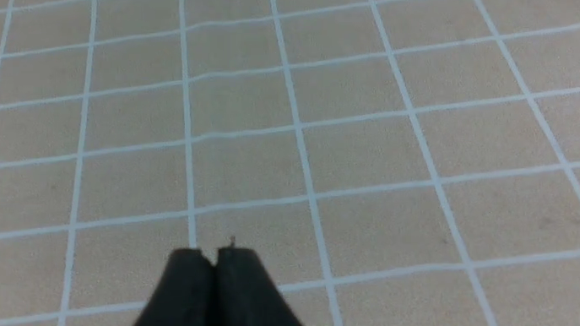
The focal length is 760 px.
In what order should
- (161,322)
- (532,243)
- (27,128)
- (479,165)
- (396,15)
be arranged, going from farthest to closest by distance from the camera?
(396,15) > (27,128) > (479,165) > (532,243) > (161,322)

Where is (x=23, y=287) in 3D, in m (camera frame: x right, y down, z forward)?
(-0.099, 0.046, 0.277)

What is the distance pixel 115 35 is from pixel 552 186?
0.694ft

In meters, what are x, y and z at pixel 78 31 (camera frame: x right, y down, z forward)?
(-0.108, -0.067, 0.379)

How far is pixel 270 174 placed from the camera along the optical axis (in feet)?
1.008

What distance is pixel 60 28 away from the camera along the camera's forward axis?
381mm

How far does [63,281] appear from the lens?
0.278 m

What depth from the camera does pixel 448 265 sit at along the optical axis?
0.904 ft

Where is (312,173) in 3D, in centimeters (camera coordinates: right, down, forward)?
(0.9, 0.4, 30.6)

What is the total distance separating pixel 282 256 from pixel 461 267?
61mm

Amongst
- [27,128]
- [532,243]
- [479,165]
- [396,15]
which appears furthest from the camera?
[396,15]

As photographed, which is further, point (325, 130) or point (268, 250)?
point (325, 130)

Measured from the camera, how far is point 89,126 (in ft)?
1.090

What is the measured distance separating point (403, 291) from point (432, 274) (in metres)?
0.013

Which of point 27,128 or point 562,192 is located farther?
point 27,128

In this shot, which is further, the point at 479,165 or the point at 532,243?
the point at 479,165

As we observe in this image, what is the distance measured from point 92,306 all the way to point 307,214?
87 millimetres

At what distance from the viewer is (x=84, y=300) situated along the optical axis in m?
0.272

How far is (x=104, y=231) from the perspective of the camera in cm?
29.2

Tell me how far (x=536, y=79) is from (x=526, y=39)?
26mm

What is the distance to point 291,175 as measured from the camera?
12.04 inches

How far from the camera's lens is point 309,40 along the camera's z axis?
14.19 inches

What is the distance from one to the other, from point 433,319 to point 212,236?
84 millimetres
